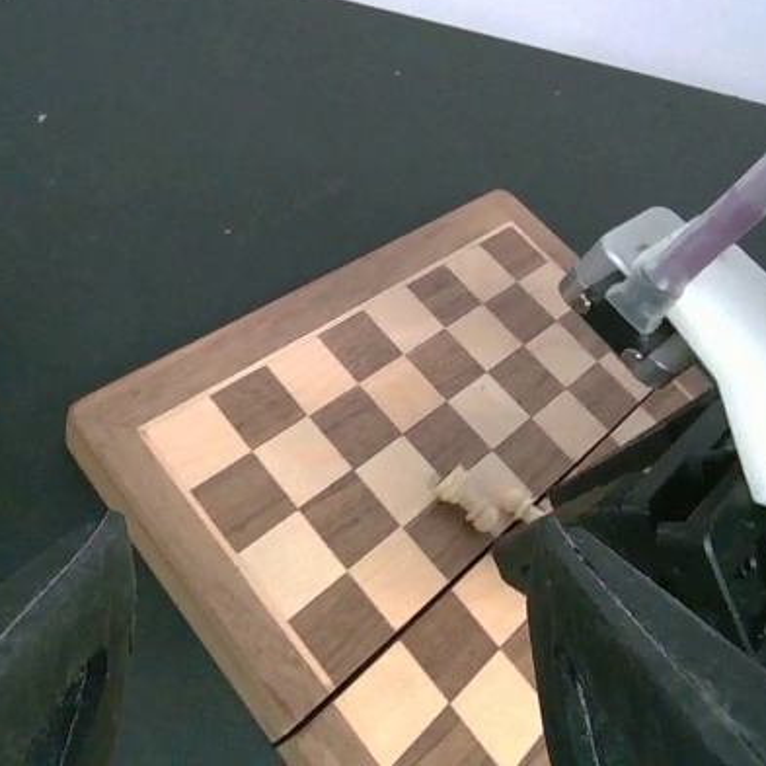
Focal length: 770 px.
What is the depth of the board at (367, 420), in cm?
33.7
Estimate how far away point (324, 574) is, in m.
0.287
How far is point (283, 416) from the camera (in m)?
0.322
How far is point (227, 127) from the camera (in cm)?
45.7
